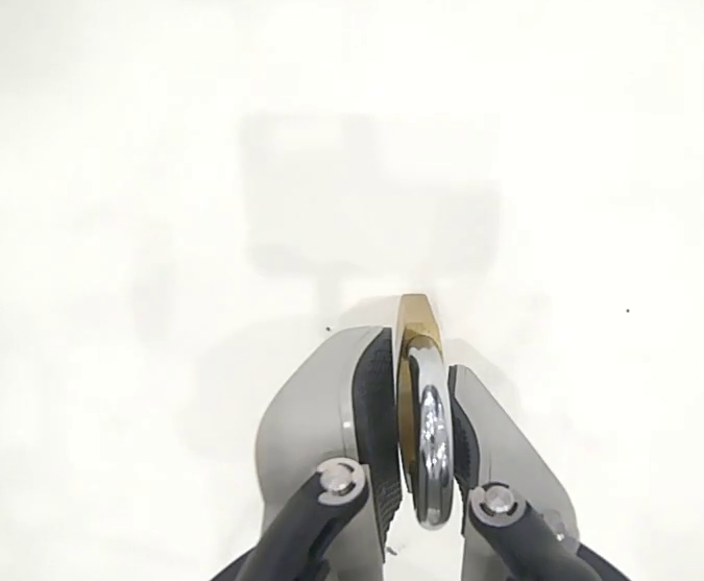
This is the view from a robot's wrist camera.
Operator: I want to know how far the surface at [665, 234] is from the camera.
Robot: 13.2 centimeters
Operator: Which sits in front relative to the camera, the surface at [291, 540] or the surface at [586, 232]?
Robot: the surface at [291, 540]
Operator: Of the two, the surface at [61, 316] and the surface at [343, 443], which one is farther back?
Robot: the surface at [61, 316]
Operator: what depth is the surface at [194, 522] at
Robot: 16.7 centimeters
Operator: I'd like to know the distance between the surface at [665, 234] and the surface at [556, 425].
Robot: 6.5 centimeters
Operator: Give the 3D distance separating the surface at [343, 443] and the surface at [61, 316].
Robot: 9.7 centimeters
